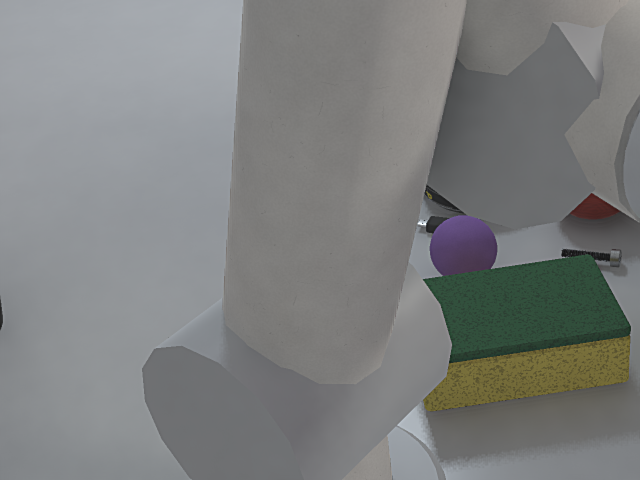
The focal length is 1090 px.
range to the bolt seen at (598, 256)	694 millimeters.
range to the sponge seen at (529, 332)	587 millimeters.
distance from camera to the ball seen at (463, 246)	672 millimeters.
